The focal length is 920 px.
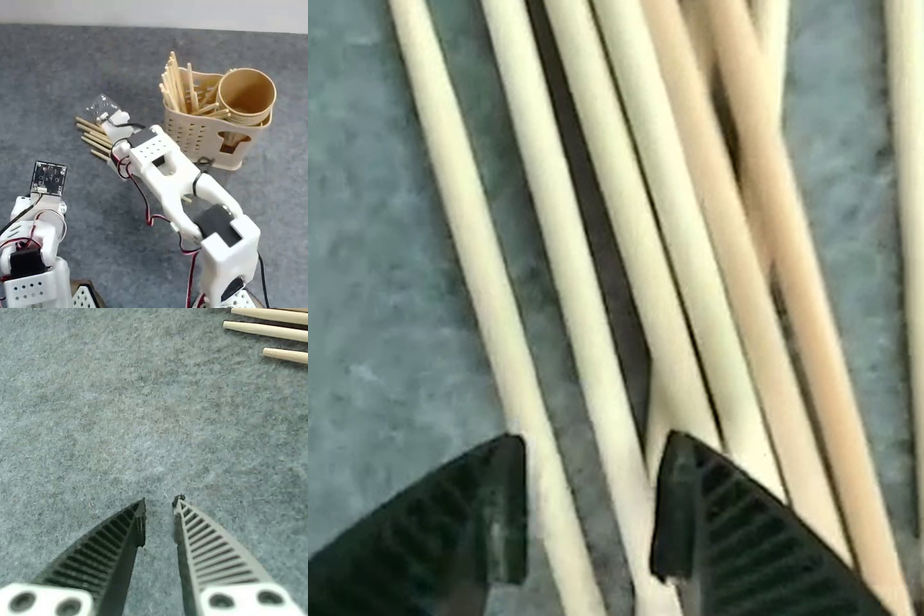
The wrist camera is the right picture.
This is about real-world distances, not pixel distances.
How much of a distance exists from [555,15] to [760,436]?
0.067 metres

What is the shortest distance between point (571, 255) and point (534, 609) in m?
0.055

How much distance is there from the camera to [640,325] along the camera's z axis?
0.456 feet

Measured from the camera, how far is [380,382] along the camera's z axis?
0.136 m

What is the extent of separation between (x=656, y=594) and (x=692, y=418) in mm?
28

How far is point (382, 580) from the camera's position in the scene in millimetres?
98

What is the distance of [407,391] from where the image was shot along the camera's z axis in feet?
0.447

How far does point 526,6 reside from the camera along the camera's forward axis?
0.129 m

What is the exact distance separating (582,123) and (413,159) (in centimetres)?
2.5

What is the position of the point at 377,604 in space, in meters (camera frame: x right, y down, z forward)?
(-0.024, 0.030, 0.094)

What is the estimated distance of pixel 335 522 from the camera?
0.138 metres

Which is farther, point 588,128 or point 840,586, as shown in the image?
point 588,128

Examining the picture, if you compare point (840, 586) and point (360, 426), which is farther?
point (360, 426)

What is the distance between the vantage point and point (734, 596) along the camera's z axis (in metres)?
0.097

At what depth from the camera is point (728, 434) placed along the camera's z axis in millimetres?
138

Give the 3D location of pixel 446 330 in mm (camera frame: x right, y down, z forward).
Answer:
(-25, 3, 136)

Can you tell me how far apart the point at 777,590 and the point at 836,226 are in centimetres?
6.0

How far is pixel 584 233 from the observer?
0.444 feet

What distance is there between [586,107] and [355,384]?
0.052 m

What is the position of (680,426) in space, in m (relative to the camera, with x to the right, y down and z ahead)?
(0.010, 0.018, 0.138)
